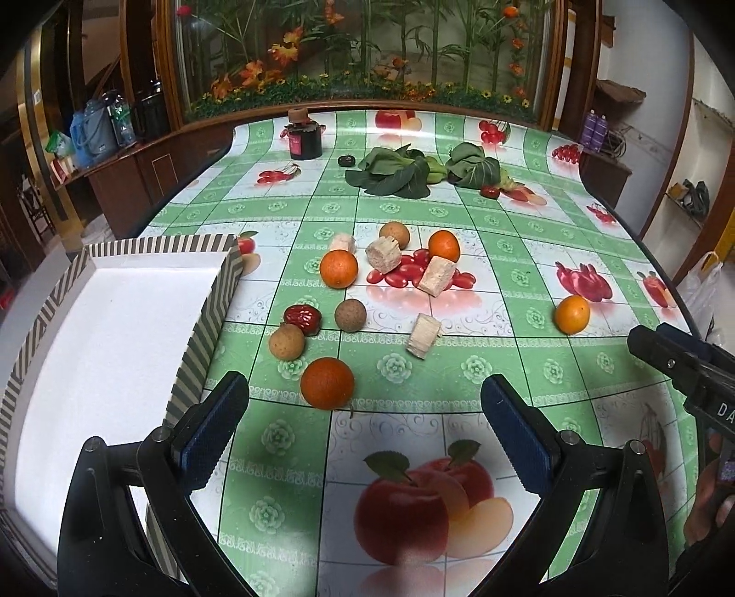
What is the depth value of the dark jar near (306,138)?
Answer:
approx. 16.0 inches
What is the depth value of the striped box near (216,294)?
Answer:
approx. 7.4 inches
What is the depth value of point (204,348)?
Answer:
approx. 6.6 inches
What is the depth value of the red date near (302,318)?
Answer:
approx. 7.5 inches
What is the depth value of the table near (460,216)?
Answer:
approx. 12.2 inches
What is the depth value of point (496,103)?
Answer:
approx. 38.7 inches
